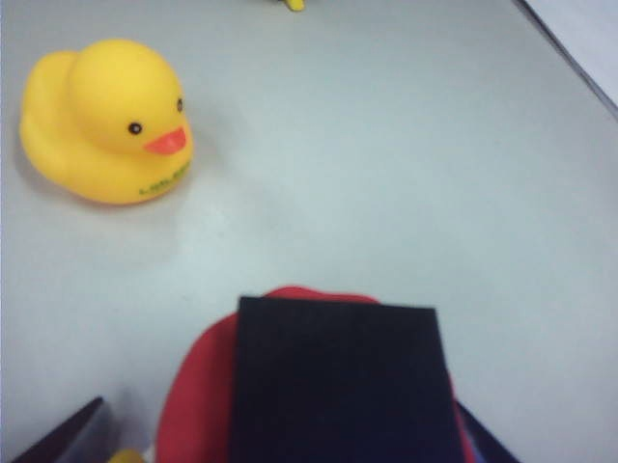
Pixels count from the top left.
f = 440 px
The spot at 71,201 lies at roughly 121 millimeters from the camera.
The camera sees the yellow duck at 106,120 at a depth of 104 millimeters.
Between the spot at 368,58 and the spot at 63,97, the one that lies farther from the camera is the spot at 368,58.
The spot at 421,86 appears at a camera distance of 184 millimeters.
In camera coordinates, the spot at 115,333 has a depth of 107 millimeters.
